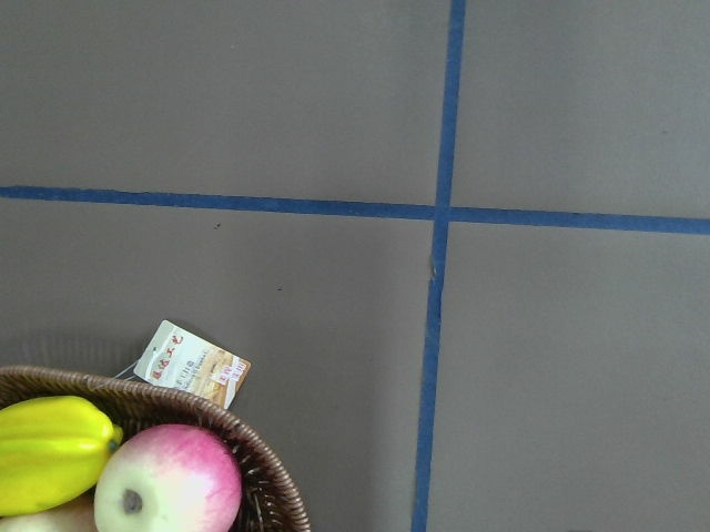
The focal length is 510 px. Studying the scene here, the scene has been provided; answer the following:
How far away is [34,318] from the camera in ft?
1.270

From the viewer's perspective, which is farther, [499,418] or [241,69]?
[241,69]

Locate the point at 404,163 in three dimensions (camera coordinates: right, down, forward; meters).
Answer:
(0.033, -0.070, 0.355)

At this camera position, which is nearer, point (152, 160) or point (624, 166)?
point (624, 166)

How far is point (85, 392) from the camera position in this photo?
33.8cm

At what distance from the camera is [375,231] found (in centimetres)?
35.6

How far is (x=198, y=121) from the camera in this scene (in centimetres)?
37.5

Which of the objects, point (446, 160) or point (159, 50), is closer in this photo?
point (446, 160)

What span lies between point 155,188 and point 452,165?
21.5cm

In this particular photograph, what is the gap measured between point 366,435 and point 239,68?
10.91 inches

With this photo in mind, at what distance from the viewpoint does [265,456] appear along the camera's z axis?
316 mm

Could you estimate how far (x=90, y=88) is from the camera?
15.24 inches

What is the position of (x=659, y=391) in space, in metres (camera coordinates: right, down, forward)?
(0.196, 0.082, 0.331)

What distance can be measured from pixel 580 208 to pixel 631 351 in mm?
99

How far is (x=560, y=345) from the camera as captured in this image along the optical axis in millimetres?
339

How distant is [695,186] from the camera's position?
1.086ft

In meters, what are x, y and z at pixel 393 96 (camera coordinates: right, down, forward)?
(0.026, -0.117, 0.357)

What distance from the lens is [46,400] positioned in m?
0.336

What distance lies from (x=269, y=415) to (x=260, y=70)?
0.247 m

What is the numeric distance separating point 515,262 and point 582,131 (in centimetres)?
9.8
